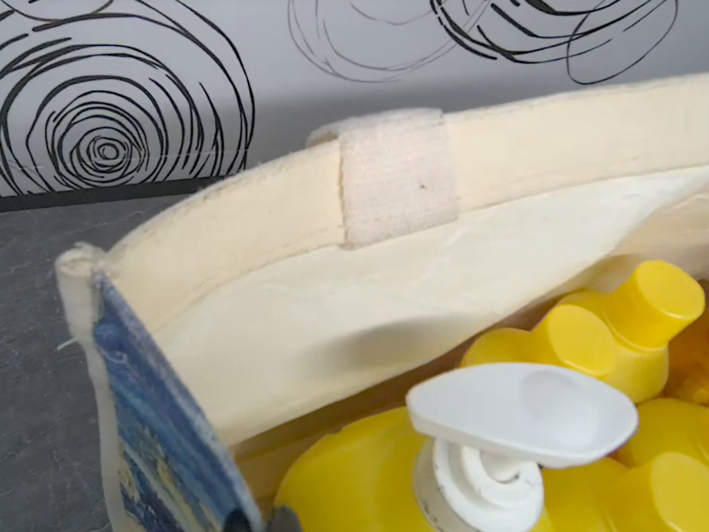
Operator: Determine whether pixel (191, 331) or pixel (369, 377) is closer to the camera.
Robot: Pixel (191, 331) is in front.
Operator: For this image, determine the depth of pixel (60, 430). In centimetres, please. A rough figure will do.
Robot: Roughly 38 cm.
Operator: what depth is pixel (317, 373) at
In centimetres, please. A rough figure will do.
Robot: It's roughly 22 cm from the lens.
